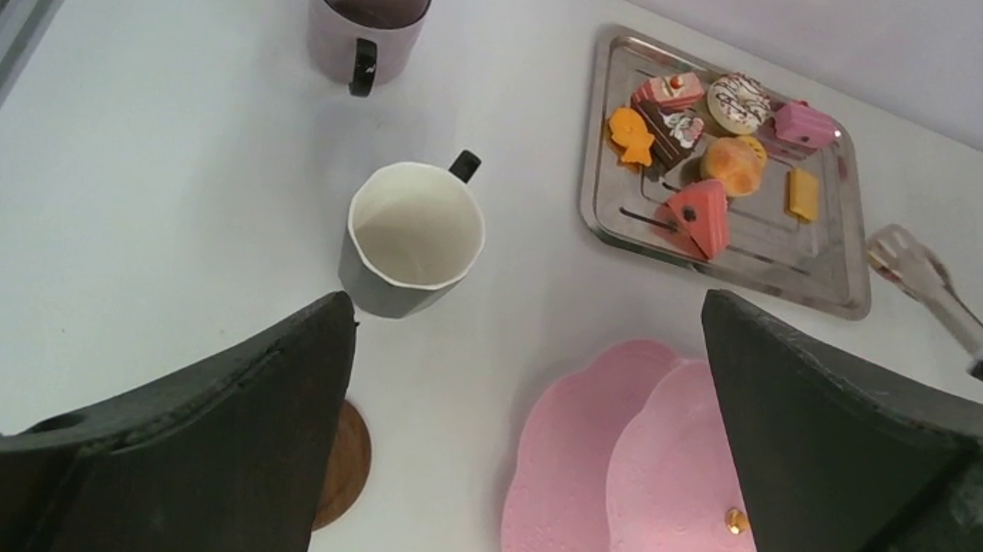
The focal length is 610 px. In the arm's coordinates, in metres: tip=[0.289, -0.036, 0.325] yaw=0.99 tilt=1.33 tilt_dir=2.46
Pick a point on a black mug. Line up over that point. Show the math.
Black mug: pixel (411, 244)
Where the gripper would land: (354, 437)
Error right in the image ≈ 0.022 m
Error up in the image ≈ 0.138 m
Image right, in the arm's axes = (cos(yaw), sin(yaw)) = (cos(0.99), sin(0.99)) = (0.549, 0.836)
Image up, in the arm's axes = (-sin(yaw), cos(yaw)) = (-0.836, 0.549)
Move = error right * image right + error up * image up = 0.022 * (0.549, 0.836) + 0.138 * (-0.836, 0.549) = (-0.103, 0.094) m
Target = tip + move = (0.289, -0.036) + (-0.103, 0.094) = (0.186, 0.058) m
Length of the move = sqrt((-0.103)^2 + 0.094^2) = 0.139 m
Lined up before the move (within 0.02 m)? 0.139 >= 0.02, so no
